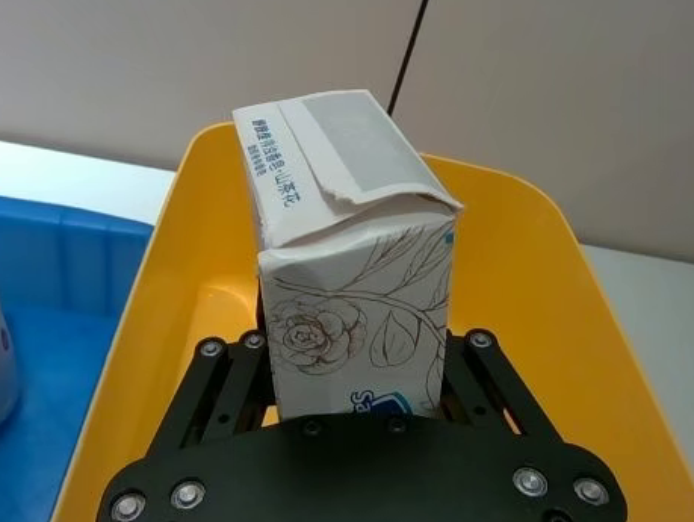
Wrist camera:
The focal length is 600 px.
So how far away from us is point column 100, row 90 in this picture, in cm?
Approx. 42.6 cm
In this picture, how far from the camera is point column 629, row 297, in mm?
Approx. 488 mm
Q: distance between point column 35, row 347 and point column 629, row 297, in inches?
Approx. 17.0 in
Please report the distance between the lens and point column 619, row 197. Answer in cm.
Approx. 51.1 cm
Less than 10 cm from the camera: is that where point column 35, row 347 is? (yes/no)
No
